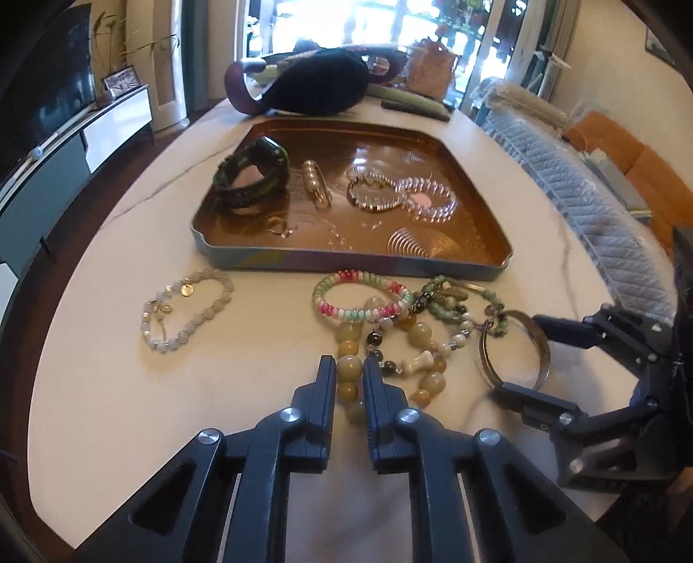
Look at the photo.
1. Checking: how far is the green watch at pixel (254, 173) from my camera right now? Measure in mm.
Approximately 217 millimeters
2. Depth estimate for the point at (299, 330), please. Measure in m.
Approximately 0.145 meters
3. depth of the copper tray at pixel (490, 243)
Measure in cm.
Approximately 21.3 centimeters
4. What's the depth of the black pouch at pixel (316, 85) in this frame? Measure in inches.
Approximately 11.2 inches
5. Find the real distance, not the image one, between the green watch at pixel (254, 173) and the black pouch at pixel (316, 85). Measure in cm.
Approximately 19.4 centimeters
